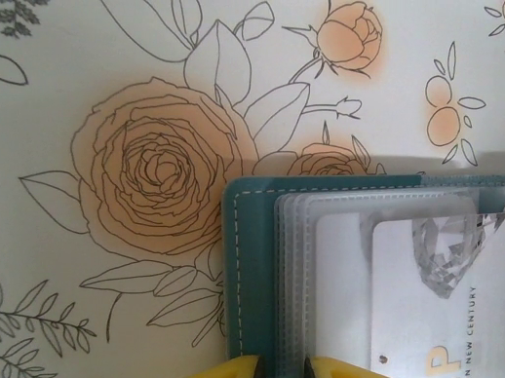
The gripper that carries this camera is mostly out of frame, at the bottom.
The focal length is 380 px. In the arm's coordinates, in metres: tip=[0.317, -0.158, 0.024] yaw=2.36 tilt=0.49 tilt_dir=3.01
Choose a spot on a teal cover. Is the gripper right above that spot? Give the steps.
Teal cover: pixel (252, 273)
Where the gripper would land: (284, 373)
Gap right in the image ≈ -0.006 m
Gap up in the image ≈ 0.026 m
Image right, in the arm's axes = (cos(yaw), sin(yaw)) = (cos(2.36), sin(2.36)) = (-0.710, 0.704)
Image up, in the arm's axes = (-sin(yaw), cos(yaw)) = (-0.704, -0.710)
Move = gap right × image right + gap up × image up = -0.006 × (-0.710, 0.704) + 0.026 × (-0.704, -0.710) = (-0.014, -0.023) m
Target = tip + move = (0.317, -0.158) + (-0.014, -0.023) = (0.303, -0.181) m
Length of the move = √((-0.014)² + (-0.023)²) = 0.027 m
Lined up (within 0.02 m)? 0.027 ≥ 0.02, so no
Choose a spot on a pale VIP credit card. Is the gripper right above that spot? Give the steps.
Pale VIP credit card: pixel (449, 301)
Where the gripper would land: (284, 373)
Gap right in the image ≈ 0.047 m
Gap up in the image ≈ 0.013 m
Image right, in the arm's axes = (cos(yaw), sin(yaw)) = (cos(2.36), sin(2.36)) = (-0.710, 0.704)
Image up, in the arm's axes = (-sin(yaw), cos(yaw)) = (-0.704, -0.710)
Move = gap right × image right + gap up × image up = 0.047 × (-0.710, 0.704) + 0.013 × (-0.704, -0.710) = (-0.043, 0.024) m
Target = tip + move = (0.317, -0.158) + (-0.043, 0.024) = (0.274, -0.134) m
Length of the move = √((-0.043)² + 0.024²) = 0.049 m
Lined up (within 0.02 m)? 0.049 ≥ 0.02, so no
